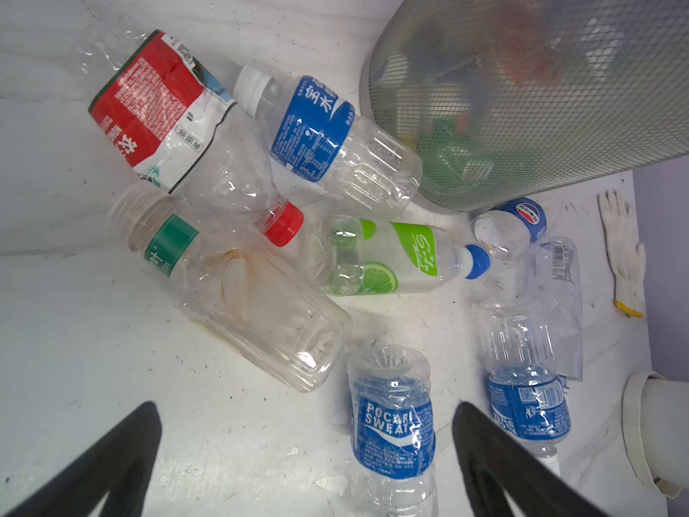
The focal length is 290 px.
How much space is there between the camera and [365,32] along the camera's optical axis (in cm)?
32.7

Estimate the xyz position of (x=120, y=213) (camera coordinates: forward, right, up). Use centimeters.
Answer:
(15.3, -13.0, 2.4)

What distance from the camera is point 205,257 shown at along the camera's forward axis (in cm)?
16.8

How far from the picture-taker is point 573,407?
436 mm

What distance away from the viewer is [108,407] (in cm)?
16.6

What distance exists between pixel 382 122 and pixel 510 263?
19.3 centimetres

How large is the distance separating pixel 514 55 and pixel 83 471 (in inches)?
10.42

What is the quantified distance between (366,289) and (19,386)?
21.9 centimetres

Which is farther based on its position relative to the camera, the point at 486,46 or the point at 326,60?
the point at 326,60

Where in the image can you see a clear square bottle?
(261, 313)

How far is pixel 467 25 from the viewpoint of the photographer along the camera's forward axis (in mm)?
203

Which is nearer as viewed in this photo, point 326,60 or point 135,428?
point 135,428

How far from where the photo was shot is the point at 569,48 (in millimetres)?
173

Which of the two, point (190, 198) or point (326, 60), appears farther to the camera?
point (326, 60)

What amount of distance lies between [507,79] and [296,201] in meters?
0.168

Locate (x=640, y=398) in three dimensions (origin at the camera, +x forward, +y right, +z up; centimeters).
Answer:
(50.3, 44.0, -19.6)

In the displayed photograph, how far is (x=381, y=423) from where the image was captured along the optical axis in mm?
209

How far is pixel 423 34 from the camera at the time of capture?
0.771ft
